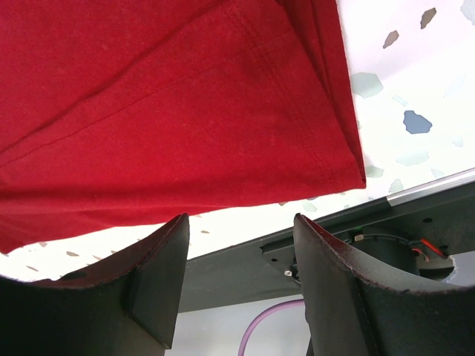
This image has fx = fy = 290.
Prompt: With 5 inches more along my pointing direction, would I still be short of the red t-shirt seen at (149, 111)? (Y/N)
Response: N

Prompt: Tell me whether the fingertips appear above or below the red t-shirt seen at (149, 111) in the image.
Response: The fingertips appear below the red t-shirt seen at (149, 111) in the image.

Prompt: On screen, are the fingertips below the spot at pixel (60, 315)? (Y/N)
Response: N.

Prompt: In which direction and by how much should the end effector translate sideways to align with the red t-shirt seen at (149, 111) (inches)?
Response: Should be 2.5 inches to the left.

